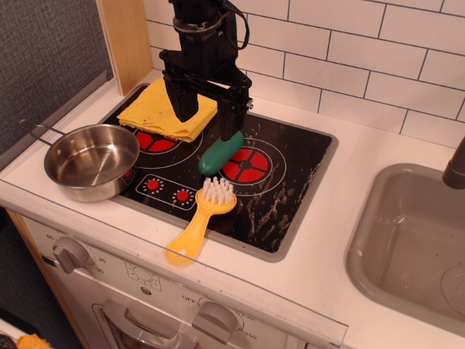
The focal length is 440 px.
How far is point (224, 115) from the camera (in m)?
0.39
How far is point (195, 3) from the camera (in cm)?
34.1
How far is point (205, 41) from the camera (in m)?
0.36
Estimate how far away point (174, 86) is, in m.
0.41
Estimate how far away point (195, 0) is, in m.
0.34
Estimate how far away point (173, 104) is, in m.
0.43
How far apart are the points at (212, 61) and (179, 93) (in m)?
0.06
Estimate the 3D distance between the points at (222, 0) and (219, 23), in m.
0.02
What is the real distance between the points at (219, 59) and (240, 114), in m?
0.06
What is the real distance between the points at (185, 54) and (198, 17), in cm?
4.1
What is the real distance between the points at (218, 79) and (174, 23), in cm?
5.7
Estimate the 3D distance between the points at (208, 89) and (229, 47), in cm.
4.1
